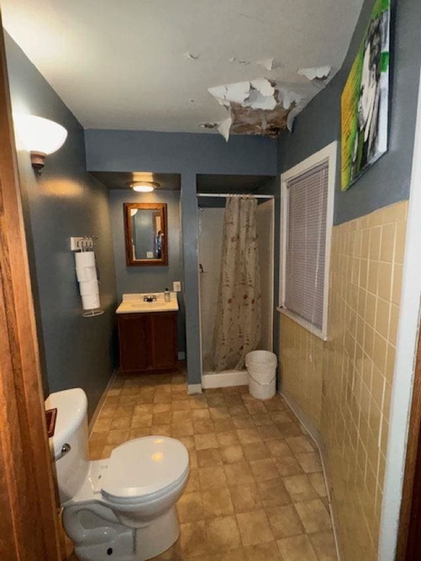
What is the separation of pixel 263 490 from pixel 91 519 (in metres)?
0.94

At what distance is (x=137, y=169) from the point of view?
2338 millimetres

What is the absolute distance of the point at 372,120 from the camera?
0.95 m

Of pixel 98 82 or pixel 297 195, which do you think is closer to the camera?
pixel 98 82

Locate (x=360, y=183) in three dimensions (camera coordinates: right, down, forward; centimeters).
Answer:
(68, -44, 121)

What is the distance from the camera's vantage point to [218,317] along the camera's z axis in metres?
2.76

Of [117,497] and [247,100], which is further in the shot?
[247,100]

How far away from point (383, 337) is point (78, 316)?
1873mm

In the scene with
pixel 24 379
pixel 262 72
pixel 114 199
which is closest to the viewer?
pixel 24 379

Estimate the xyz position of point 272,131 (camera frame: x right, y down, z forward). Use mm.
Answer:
(524, -1271, 2283)

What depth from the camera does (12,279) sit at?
1.75 feet

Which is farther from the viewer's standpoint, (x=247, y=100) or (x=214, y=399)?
(x=214, y=399)

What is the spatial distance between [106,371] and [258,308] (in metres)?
1.66

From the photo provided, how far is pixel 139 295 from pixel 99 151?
156 centimetres

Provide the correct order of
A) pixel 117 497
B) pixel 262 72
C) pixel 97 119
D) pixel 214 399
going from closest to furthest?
pixel 117 497, pixel 262 72, pixel 97 119, pixel 214 399

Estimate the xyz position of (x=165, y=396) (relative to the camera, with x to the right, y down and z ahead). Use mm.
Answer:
(-432, 1115, 2568)

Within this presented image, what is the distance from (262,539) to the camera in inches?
52.1

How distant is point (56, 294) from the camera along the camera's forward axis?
63.6 inches

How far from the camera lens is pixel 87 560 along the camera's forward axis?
1.23 metres

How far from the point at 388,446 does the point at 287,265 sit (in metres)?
1.71

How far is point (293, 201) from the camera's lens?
2.24 metres

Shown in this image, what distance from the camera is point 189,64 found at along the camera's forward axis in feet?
4.81

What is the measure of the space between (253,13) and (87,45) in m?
0.80
